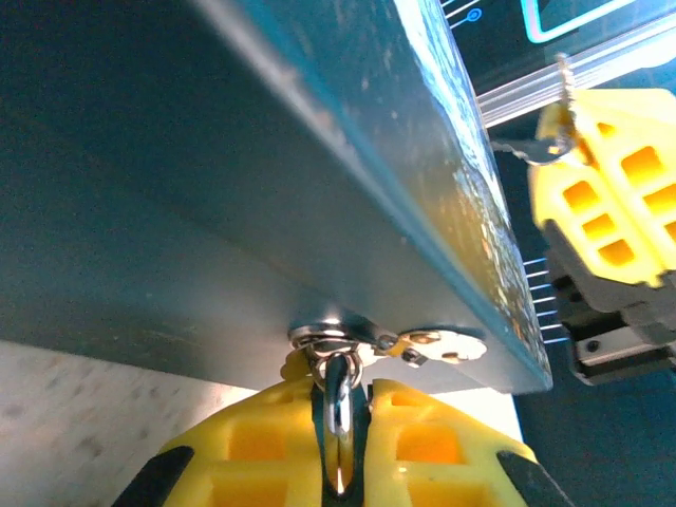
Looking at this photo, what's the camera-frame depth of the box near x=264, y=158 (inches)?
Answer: 1.5 inches
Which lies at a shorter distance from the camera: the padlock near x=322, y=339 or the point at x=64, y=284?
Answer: the point at x=64, y=284
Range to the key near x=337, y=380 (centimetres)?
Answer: 7.2 centimetres
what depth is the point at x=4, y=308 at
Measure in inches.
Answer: 2.4 inches
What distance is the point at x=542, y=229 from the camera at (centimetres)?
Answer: 14.2 centimetres
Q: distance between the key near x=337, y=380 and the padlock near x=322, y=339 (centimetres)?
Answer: 0.9 centimetres
